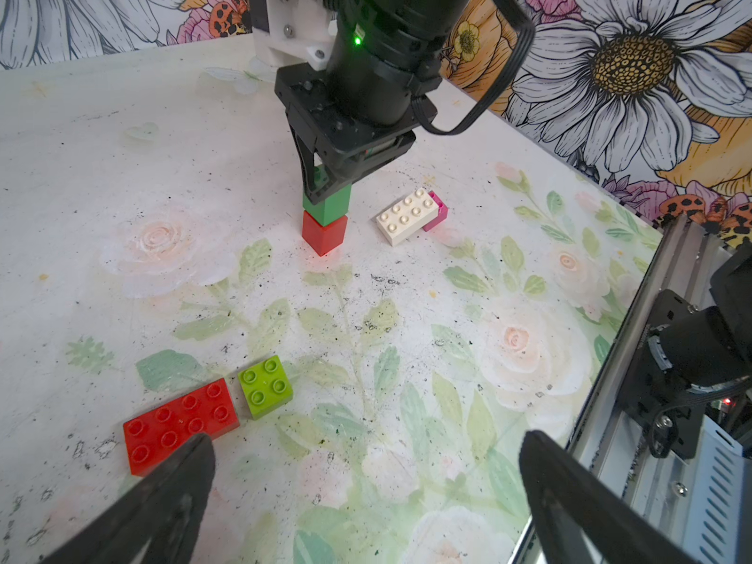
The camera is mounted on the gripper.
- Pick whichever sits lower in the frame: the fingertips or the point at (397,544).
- the point at (397,544)
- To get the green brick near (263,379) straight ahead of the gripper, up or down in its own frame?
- down
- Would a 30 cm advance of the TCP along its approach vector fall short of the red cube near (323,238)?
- no
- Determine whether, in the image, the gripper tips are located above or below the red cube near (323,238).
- below
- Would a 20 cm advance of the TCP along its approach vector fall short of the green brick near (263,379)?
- no
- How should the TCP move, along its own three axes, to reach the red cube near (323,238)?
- left: 1.8 in; down: 0.9 in; forward: 8.8 in
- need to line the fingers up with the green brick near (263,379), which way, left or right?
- left
